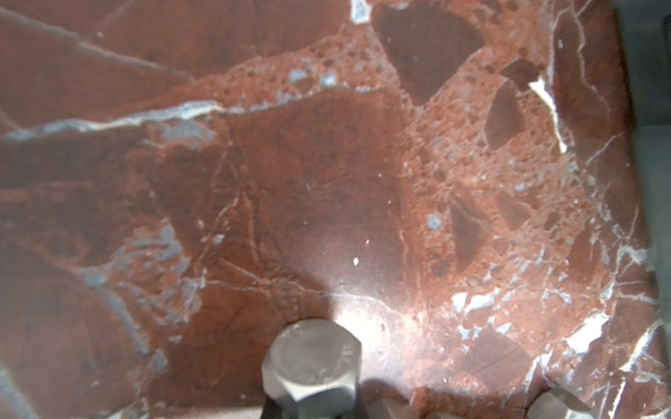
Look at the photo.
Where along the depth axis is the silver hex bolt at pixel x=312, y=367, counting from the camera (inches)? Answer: 3
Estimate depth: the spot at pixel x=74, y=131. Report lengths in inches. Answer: 3
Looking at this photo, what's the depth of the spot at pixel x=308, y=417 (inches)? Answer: 3
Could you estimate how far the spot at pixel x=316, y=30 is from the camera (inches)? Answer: 3
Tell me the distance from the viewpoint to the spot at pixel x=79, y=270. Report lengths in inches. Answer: 3
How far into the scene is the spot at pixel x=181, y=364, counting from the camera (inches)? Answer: 3
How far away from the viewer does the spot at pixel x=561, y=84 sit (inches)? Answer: 4
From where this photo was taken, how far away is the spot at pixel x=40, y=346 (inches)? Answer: 3
